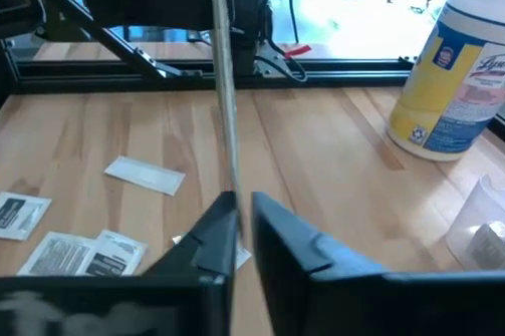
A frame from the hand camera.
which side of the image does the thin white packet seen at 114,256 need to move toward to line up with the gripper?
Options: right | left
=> right
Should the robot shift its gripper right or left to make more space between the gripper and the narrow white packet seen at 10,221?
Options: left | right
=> right
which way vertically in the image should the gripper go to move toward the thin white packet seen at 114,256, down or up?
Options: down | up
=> down
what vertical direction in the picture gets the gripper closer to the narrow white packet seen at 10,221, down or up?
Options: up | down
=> down
